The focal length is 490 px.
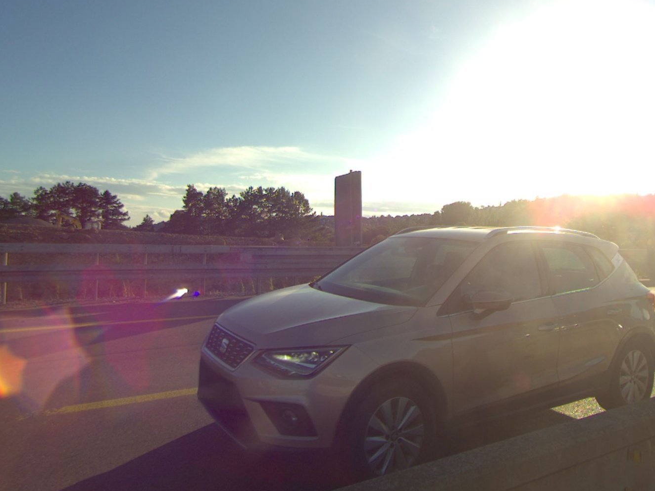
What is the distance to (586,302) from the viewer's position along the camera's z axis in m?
3.81

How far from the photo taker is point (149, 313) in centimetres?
819

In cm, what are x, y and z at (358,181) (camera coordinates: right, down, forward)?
(84, -171, 1346)

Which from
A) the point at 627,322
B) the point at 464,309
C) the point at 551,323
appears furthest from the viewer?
the point at 627,322

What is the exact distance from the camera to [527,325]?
343cm

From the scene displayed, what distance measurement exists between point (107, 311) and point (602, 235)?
739 cm

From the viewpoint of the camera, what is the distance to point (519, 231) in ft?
13.6

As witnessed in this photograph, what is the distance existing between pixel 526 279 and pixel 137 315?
6.39m

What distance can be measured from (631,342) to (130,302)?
8.06m

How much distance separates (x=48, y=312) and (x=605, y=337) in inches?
313

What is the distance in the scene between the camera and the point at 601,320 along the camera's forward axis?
3.85 m

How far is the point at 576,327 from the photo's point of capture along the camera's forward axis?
12.3 ft

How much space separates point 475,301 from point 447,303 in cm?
30

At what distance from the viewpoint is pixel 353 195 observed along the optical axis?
1349 cm

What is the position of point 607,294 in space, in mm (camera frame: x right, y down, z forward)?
(2257, 379, 3986)

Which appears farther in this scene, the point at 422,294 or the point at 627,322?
the point at 627,322

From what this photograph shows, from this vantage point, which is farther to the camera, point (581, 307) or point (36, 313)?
point (36, 313)

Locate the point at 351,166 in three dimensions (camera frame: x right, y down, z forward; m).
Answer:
(0.68, -2.11, 13.51)

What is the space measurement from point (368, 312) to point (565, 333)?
4.86 ft

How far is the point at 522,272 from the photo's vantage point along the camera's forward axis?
3551mm

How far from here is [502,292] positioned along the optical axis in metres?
3.51

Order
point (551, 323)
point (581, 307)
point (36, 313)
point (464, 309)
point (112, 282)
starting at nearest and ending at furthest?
1. point (464, 309)
2. point (551, 323)
3. point (581, 307)
4. point (36, 313)
5. point (112, 282)
